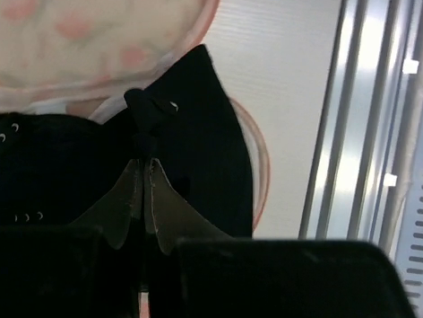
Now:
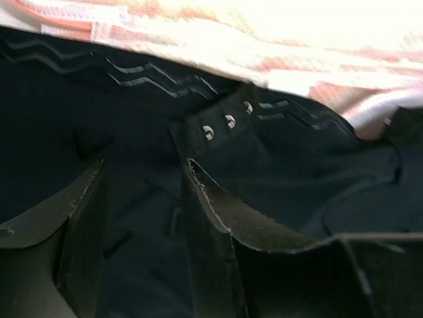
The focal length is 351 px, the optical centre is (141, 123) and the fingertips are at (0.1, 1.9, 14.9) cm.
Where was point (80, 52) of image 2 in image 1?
out of view
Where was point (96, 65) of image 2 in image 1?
out of view
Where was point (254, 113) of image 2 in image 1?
[21, 129]
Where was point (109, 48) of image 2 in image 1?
out of view
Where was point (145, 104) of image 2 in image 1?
out of view
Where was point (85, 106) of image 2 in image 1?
out of view
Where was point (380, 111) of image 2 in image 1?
[112, 108]
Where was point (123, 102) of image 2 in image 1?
out of view
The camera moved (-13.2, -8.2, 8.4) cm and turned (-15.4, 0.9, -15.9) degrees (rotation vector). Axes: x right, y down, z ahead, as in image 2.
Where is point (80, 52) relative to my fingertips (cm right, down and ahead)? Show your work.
Same point in image 1: out of view, so can't triangulate
Depth ≈ 14.2 cm
Right of the camera = (x − centre x) × depth ÷ focal length = (80 − 141) × 14.2 ÷ 351 = -2.5 cm
Down from the camera = (y − centre y) × depth ÷ focal length = (52 − 123) × 14.2 ÷ 351 = -2.9 cm
Offset = (right, down, depth) − fingertips = (-2.5, -2.9, 14.2) − (0.1, 1.9, 14.9) = (-2.6, -4.8, -0.7) cm
Would closing now pinch that exact spot? no
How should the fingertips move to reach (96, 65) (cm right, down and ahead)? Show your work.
Same point in image 1: out of view, so can't triangulate
Depth ≈ 14.4 cm
Right of the camera = (x − centre x) × depth ÷ focal length = (96 − 141) × 14.4 ÷ 351 = -1.8 cm
Down from the camera = (y − centre y) × depth ÷ focal length = (65 − 123) × 14.4 ÷ 351 = -2.4 cm
Offset = (right, down, depth) − fingertips = (-1.8, -2.4, 14.4) − (0.1, 1.9, 14.9) = (-1.9, -4.3, -0.5) cm
Would closing now pinch that exact spot? no
